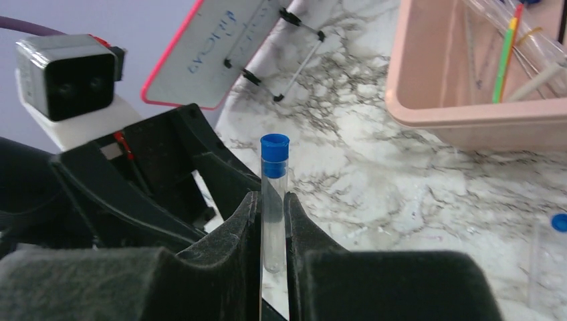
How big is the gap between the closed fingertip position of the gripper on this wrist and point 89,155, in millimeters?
103

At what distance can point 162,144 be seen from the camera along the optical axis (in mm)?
205

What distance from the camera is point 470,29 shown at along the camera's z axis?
33.5 cm

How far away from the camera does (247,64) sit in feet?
2.105

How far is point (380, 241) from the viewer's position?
0.366m

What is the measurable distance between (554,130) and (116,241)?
1.010ft

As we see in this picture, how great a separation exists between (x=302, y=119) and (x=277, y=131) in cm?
6.0

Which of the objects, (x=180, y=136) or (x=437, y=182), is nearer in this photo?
(x=180, y=136)

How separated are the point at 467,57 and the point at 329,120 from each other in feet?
0.687

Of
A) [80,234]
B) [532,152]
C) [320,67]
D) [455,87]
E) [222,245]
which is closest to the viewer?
[222,245]

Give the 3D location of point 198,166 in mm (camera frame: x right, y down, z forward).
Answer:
(-65, 3, 219)

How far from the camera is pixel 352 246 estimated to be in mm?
389

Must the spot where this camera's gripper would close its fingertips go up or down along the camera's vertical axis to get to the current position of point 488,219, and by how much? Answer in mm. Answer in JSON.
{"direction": "down", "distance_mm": 40}

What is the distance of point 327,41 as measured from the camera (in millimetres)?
542

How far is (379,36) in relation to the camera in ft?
1.524

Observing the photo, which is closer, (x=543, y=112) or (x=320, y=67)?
(x=543, y=112)

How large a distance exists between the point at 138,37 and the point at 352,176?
53.2cm

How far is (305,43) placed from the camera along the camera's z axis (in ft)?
1.917

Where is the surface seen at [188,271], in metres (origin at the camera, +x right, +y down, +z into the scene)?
(-0.014, 0.016, 0.042)

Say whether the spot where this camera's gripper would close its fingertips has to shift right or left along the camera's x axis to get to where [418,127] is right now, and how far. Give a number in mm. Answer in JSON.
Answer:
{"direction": "right", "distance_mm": 113}

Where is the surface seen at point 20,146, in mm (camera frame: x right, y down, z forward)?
(-186, -11, 202)

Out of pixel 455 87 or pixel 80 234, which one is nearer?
pixel 80 234

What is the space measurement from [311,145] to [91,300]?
46.7 centimetres

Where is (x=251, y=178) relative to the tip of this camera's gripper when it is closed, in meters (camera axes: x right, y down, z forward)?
(-0.018, -0.007, 0.052)

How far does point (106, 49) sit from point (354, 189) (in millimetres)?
333

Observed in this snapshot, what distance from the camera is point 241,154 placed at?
0.614 metres

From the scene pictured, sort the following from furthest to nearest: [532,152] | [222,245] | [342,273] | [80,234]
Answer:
[532,152]
[80,234]
[222,245]
[342,273]
